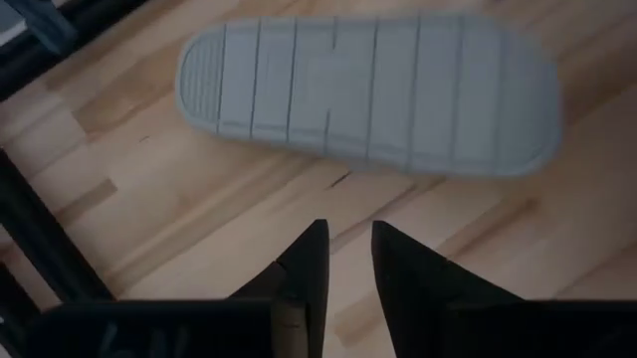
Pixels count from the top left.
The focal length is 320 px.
Not the length, the width: how wide is the sole in inches? No need to be exact.

4 inches

Report the longest visible dimension of the sole. Measure in inches. No need to be exact.

10 inches

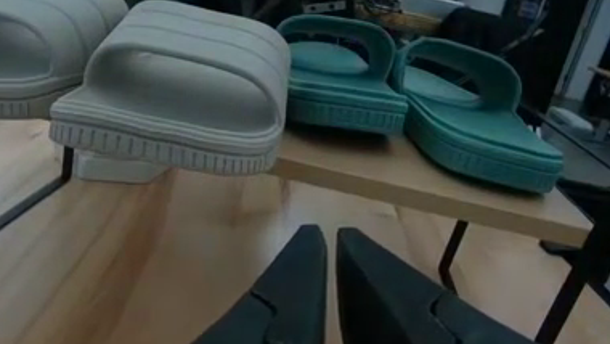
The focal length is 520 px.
Not the length, the width: how wide is the grey slides in inches? No need to be exact.

4 inches

